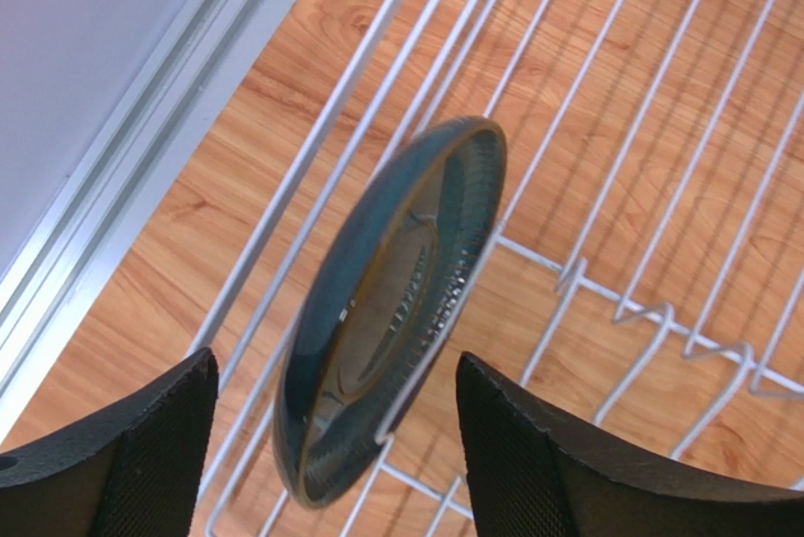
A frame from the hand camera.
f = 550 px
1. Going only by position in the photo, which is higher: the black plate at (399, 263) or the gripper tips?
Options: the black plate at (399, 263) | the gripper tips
the black plate at (399, 263)
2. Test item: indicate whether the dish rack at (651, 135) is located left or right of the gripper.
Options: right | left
right
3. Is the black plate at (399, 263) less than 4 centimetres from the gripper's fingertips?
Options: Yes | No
No
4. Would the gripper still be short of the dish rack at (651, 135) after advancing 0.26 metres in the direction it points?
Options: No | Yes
No
